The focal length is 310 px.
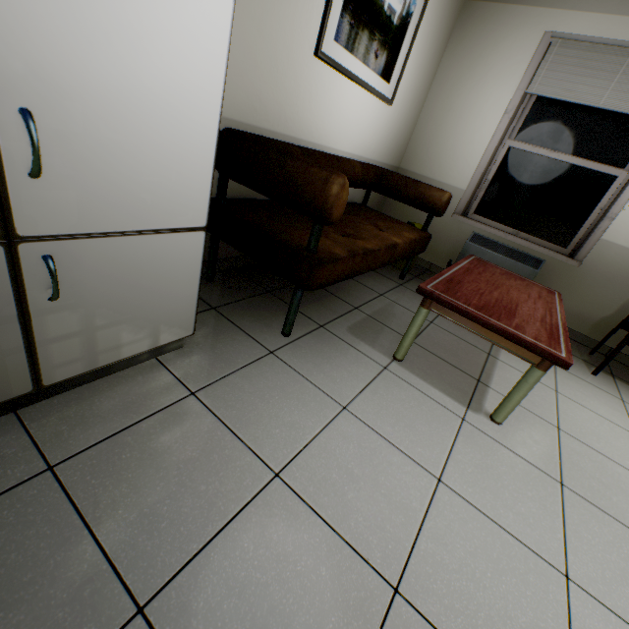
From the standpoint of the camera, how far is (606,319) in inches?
126

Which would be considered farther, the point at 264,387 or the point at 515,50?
the point at 515,50

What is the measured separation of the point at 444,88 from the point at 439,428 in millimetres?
3680

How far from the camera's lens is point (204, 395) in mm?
1364

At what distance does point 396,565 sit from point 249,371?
0.97 meters

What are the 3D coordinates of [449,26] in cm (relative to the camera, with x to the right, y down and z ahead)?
(137, -293, 320)

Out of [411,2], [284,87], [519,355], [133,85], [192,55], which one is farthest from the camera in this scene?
[411,2]

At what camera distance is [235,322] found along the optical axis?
1880mm

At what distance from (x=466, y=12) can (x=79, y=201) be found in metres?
4.22

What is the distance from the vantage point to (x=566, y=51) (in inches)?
112

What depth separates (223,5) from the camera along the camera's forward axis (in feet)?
2.98

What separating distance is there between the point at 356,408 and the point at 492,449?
733 millimetres

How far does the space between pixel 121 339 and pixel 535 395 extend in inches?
98.7

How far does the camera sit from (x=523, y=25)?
9.79 ft

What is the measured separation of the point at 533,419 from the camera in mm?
1929

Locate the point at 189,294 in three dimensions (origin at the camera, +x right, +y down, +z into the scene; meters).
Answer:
(-0.54, -0.09, 1.36)

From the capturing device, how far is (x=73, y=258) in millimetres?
934

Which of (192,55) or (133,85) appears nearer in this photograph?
(133,85)

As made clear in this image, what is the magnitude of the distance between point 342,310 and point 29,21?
6.66 feet

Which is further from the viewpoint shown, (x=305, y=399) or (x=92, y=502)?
(x=305, y=399)

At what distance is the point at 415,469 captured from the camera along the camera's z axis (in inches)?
53.4

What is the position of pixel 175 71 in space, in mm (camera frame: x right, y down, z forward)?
(-397, -694, 897)

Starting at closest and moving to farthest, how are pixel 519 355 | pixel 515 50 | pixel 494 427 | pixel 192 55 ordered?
pixel 192 55
pixel 519 355
pixel 494 427
pixel 515 50
